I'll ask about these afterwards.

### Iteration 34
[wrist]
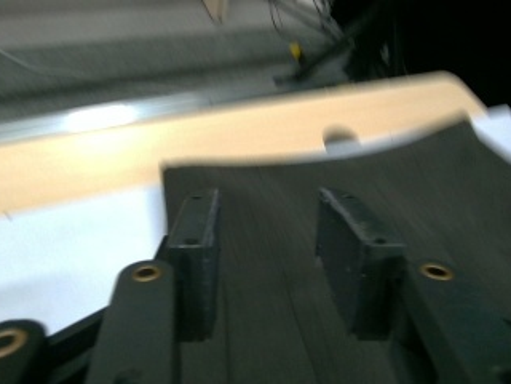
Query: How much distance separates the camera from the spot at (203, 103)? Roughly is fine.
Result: Approx. 140cm
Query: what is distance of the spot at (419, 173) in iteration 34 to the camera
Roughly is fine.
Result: Approx. 40cm
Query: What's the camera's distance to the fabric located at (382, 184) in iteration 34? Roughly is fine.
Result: Approx. 38cm

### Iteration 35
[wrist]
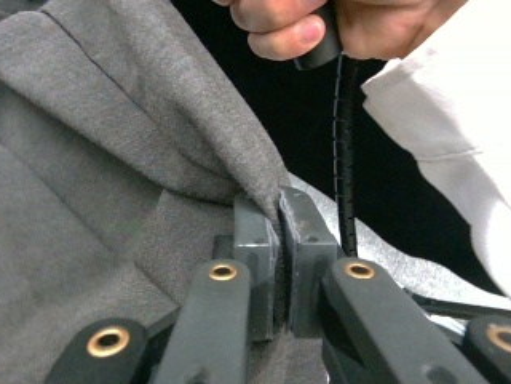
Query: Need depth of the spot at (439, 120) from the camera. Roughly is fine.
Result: Approx. 15cm
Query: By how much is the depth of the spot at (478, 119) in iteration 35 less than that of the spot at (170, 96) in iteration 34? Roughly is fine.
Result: 119cm
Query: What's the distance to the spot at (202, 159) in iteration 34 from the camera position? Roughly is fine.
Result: Approx. 38cm

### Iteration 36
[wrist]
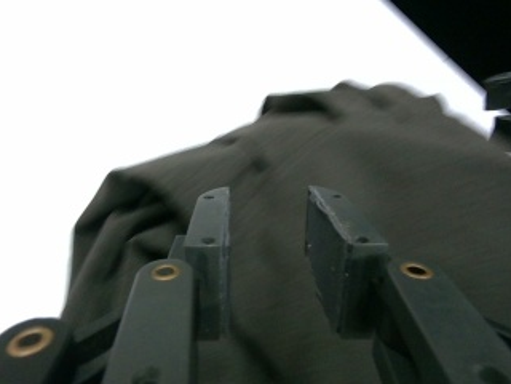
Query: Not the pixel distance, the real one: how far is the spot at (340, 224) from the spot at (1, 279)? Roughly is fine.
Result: Approx. 19cm
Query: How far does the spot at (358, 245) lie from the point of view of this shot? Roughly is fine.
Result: Approx. 8cm
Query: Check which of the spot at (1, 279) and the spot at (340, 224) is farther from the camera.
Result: The spot at (1, 279)
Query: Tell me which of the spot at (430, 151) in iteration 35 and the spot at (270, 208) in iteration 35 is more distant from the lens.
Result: The spot at (430, 151) in iteration 35
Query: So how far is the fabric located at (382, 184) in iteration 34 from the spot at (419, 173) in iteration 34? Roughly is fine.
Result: Approx. 5cm
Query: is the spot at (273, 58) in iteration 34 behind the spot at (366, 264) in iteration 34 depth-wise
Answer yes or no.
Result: Yes
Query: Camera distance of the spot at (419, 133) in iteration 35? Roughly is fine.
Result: Approx. 17cm
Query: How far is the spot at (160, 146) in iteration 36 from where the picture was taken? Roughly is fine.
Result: Approx. 25cm
